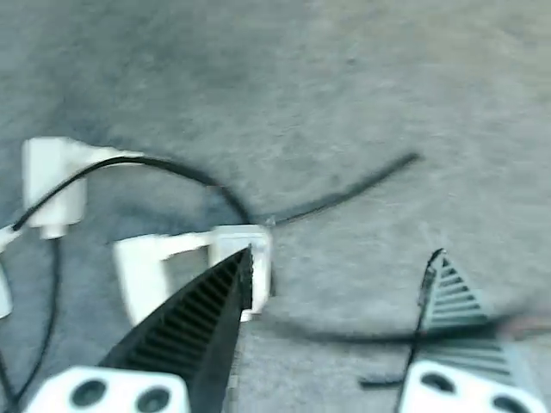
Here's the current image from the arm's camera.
> Can you tell how far the point at 527,144 is from the camera in cm?
20.8
> Compare the depth of the point at 467,70 and the point at 161,28. Which is farther?
point at 161,28
> The white socket block at 156,261 — depth in cm?
23.4
> What is the depth value of the point at 197,300 in cm?
10.4
